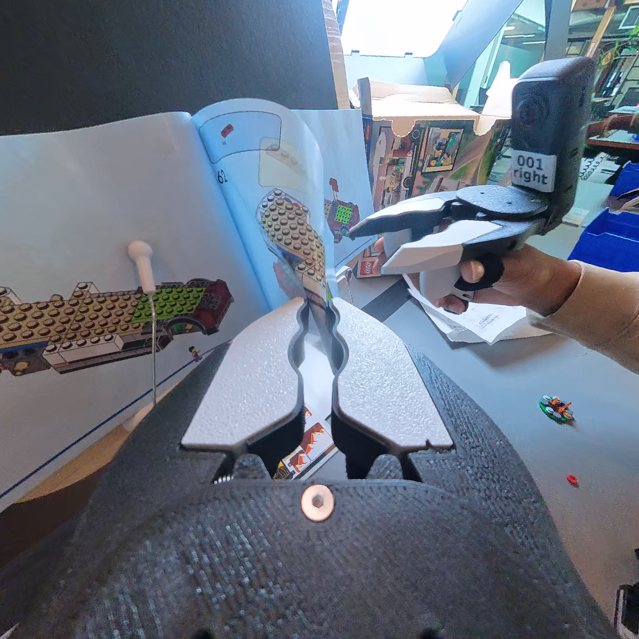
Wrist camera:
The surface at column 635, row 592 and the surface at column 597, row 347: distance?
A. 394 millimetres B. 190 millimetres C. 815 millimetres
B
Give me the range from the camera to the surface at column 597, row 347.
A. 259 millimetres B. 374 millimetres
A
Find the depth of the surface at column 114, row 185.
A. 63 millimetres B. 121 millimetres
B
